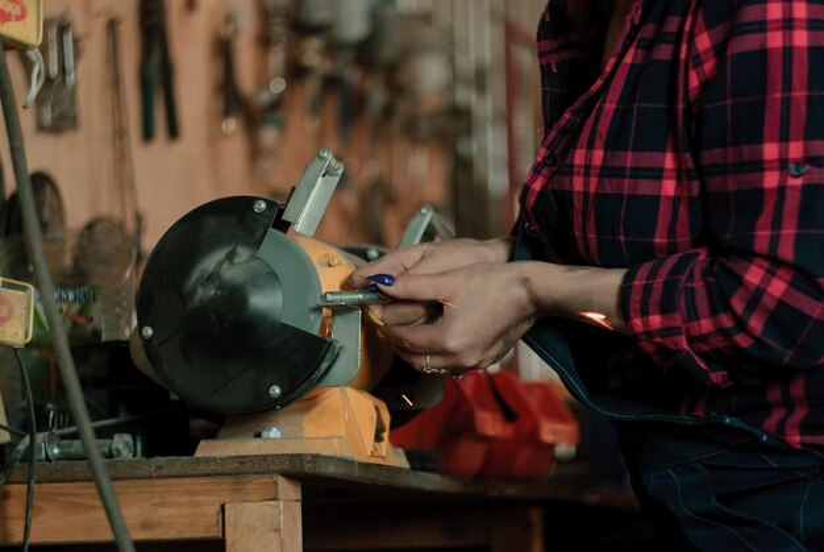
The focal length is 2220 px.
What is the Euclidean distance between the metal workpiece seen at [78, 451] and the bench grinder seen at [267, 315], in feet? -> 0.7
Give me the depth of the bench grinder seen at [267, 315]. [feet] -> 6.4
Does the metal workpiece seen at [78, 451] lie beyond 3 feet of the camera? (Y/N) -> Y
